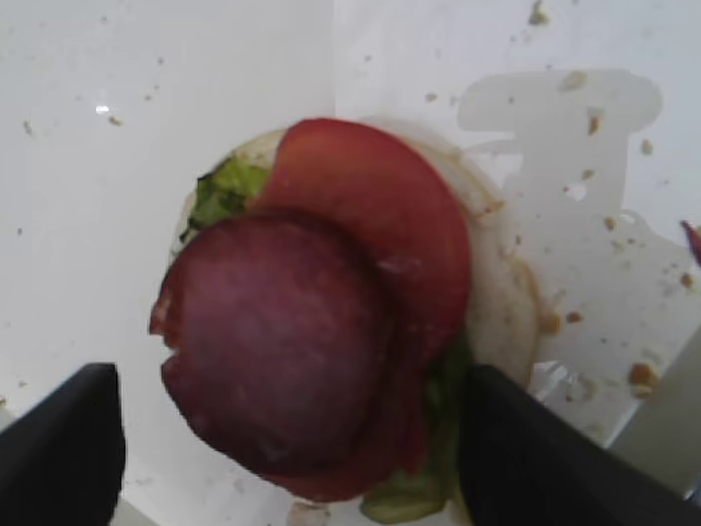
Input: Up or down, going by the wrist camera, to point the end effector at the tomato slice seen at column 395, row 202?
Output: up
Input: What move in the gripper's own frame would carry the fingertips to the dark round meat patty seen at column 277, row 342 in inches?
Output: 0.1 inches to the left; 0.3 inches up; 0.6 inches forward
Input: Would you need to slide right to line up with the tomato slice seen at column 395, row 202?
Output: yes
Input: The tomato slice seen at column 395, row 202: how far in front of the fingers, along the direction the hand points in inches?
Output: 0.9 inches
